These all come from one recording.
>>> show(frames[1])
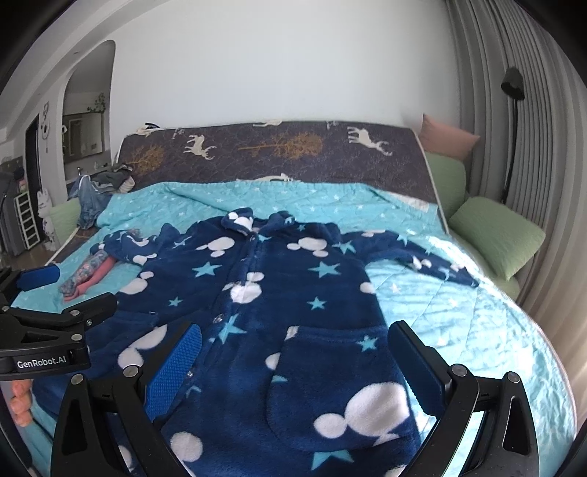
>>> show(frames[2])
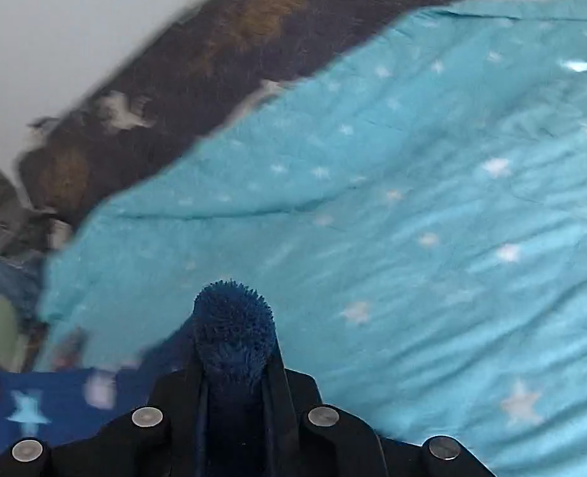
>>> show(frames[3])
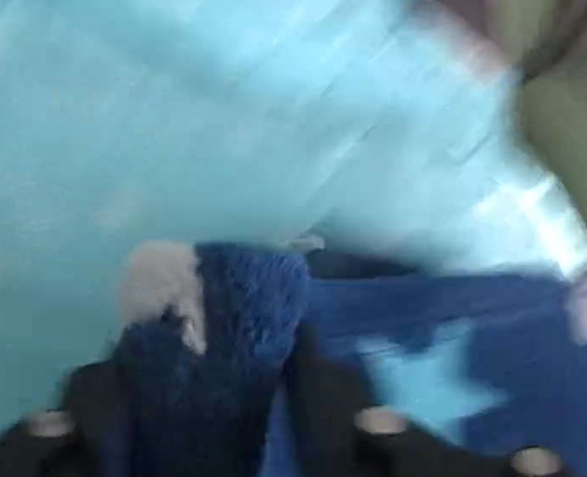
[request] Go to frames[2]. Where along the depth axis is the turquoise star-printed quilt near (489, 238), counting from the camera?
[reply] about 28.5 centimetres
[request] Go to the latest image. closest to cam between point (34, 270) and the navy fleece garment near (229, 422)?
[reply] the navy fleece garment near (229, 422)
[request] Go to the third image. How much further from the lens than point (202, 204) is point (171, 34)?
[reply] about 24.1 centimetres
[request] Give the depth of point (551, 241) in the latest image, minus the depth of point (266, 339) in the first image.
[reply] 49.9 centimetres
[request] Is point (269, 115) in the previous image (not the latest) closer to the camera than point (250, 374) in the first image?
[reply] no
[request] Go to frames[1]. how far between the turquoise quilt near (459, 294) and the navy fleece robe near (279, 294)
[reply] about 38.8 centimetres
